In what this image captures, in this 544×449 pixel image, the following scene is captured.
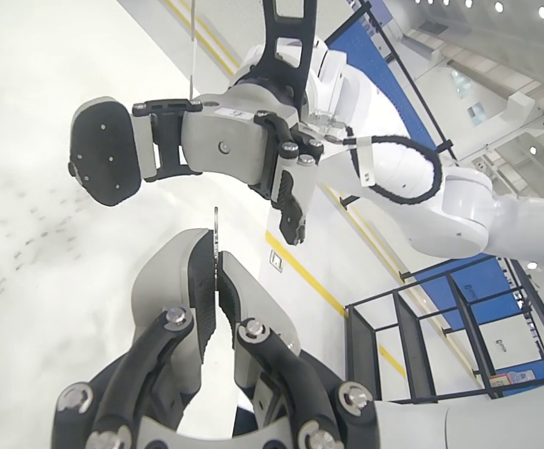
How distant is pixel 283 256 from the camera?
225.3 cm

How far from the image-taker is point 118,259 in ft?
0.899

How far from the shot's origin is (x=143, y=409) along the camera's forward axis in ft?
0.208

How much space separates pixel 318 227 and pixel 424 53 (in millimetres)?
4326

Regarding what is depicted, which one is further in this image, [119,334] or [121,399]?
[119,334]

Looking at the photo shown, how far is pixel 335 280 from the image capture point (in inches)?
110.59

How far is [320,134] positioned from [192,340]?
0.670 feet

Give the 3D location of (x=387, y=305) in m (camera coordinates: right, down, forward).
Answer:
(1.403, 0.987, 3.620)

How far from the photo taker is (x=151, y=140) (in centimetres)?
17.4

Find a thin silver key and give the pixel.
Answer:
(215, 234)

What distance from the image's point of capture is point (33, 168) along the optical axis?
0.790ft

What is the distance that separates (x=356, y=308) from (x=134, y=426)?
305.6 cm

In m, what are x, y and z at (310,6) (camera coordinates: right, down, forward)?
(0.022, -0.129, 0.184)

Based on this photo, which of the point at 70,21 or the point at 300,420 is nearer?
the point at 300,420

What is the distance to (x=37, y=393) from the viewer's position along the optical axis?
16.7cm

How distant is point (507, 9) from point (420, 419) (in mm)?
6717

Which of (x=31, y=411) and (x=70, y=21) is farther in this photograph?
(x=70, y=21)

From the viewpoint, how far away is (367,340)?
2481mm
